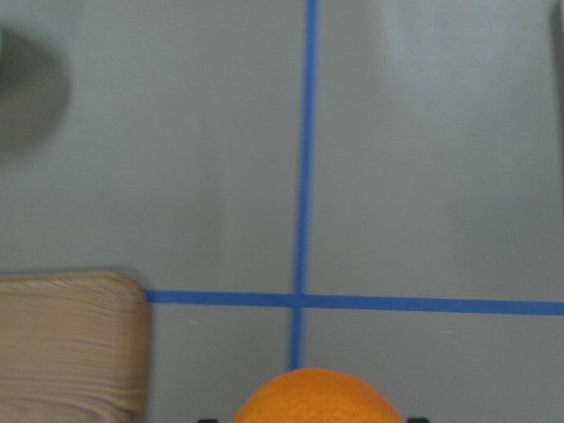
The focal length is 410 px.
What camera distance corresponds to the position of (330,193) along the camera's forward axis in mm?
329

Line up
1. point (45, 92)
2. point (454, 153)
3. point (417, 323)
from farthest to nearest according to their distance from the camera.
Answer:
point (45, 92), point (454, 153), point (417, 323)

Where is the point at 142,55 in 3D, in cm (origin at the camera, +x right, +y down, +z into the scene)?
(-12.3, -13.8, 35.8)

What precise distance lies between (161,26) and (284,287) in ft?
0.827

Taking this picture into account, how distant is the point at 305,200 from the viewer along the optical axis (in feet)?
1.079

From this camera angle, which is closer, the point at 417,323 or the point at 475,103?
the point at 417,323

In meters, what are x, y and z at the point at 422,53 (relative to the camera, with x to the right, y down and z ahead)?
(0.119, -0.136, 0.347)

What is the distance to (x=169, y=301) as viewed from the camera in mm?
319

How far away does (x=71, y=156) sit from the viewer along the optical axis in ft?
1.126

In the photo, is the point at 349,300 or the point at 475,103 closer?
the point at 349,300

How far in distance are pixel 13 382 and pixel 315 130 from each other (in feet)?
0.993

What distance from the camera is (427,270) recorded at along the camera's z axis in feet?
1.032

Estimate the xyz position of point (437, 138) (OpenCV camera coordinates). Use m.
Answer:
(0.125, -0.061, 0.332)

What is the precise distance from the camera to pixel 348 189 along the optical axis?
0.329 meters

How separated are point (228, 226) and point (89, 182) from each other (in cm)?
12.2

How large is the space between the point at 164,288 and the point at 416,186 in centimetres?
21.5

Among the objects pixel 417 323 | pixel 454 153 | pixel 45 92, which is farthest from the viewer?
pixel 45 92

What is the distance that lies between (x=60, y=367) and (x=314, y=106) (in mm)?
286

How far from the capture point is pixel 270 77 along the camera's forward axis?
35.0 cm

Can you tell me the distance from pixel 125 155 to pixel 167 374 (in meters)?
0.178

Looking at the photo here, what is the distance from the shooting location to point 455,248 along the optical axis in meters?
0.316

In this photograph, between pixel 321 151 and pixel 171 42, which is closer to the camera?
pixel 321 151

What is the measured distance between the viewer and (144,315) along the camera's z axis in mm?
316
